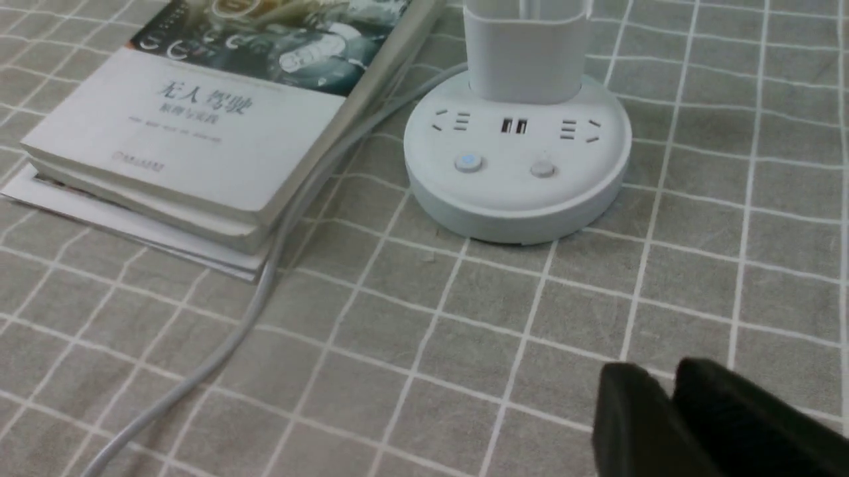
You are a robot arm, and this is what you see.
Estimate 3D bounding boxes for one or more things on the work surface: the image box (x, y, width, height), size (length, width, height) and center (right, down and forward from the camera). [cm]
- white round device: [404, 72, 228, 172]; [12.9, 11.1, 3.2]; [5.4, -4.8, 36.3] cm

